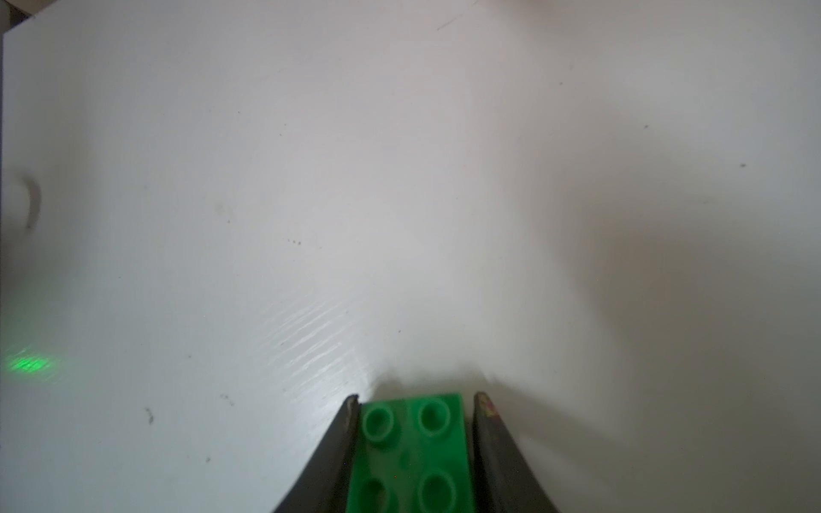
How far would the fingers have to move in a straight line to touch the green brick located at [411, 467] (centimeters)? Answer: 1.5 centimeters
